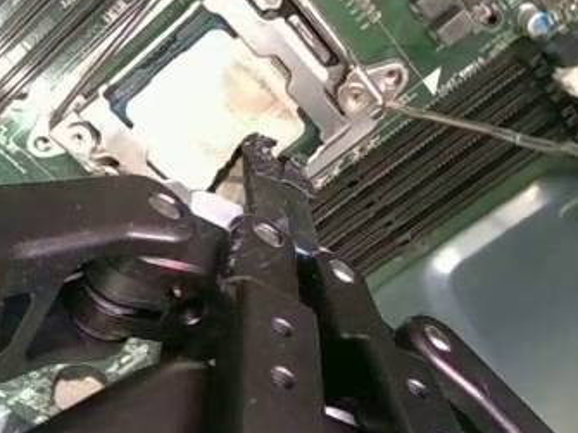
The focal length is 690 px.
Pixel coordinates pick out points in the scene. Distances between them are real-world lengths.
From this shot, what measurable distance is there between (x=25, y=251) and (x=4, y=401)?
0.20 m

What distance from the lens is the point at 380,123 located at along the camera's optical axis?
22.0cm

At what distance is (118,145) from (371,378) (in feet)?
0.44

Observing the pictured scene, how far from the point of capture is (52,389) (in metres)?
0.25

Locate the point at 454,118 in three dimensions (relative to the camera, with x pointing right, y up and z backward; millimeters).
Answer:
(48, 29, -210)

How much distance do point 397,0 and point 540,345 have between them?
0.347ft

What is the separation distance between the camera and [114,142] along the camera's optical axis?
203mm

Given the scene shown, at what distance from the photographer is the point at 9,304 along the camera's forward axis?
8.9cm

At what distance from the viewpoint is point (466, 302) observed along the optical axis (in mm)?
228

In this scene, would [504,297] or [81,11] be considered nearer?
[81,11]

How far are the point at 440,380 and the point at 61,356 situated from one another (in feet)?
0.20

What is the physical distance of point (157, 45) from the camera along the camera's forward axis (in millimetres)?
193

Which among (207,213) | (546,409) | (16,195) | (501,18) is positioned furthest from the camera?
(501,18)

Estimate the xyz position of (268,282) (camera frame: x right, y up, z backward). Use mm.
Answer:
(-3, -10, -109)

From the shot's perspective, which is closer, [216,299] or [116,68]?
[216,299]

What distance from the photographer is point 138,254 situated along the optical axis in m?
0.11

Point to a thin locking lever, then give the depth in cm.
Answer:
(518, 137), 22.2 cm

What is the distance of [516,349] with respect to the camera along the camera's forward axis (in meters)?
0.20
